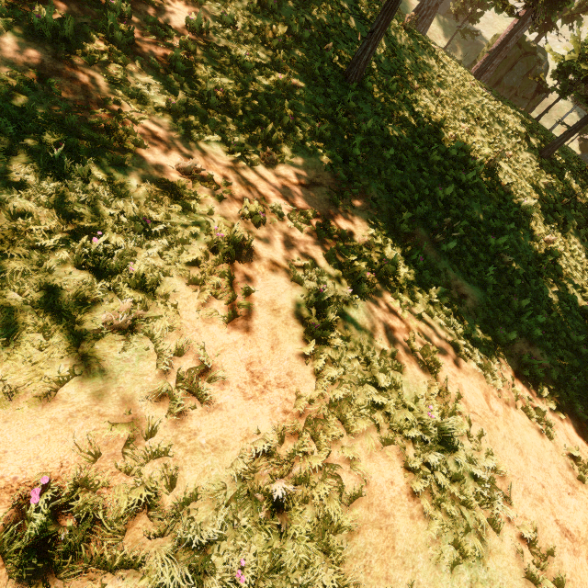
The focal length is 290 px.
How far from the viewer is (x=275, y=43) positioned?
9281 mm

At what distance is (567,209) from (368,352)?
47.9 feet

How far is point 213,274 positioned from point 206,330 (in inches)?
36.9

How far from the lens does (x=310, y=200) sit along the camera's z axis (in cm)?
688

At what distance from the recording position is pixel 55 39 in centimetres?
584

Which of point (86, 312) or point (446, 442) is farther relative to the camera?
point (446, 442)

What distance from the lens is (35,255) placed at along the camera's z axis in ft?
11.2

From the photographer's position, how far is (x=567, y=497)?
5.02 m

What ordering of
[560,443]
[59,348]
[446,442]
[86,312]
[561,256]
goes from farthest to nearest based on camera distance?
[561,256] → [560,443] → [446,442] → [86,312] → [59,348]

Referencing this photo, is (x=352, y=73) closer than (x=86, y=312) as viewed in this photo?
No

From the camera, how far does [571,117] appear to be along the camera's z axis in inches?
1214

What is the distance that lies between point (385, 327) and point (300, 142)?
219 inches

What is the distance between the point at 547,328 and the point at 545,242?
436 centimetres

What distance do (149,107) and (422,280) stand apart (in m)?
7.10

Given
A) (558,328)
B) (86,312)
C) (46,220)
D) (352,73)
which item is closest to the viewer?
(86,312)

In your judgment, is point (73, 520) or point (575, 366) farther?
point (575, 366)

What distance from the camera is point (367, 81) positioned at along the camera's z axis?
34.4ft

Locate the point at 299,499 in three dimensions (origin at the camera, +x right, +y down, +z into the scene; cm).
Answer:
(5, 214, 307)

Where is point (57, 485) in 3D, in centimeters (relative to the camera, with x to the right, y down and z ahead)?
(-196, 159, 244)

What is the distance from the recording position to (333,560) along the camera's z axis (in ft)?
9.75

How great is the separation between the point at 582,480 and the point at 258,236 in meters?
7.39

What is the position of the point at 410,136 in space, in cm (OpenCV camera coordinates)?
(399, -541, 1010)

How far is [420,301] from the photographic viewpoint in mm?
6461
